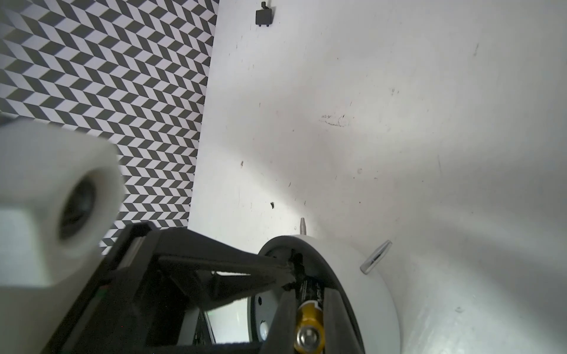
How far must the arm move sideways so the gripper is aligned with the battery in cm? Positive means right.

0.7

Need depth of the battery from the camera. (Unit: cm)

7.8

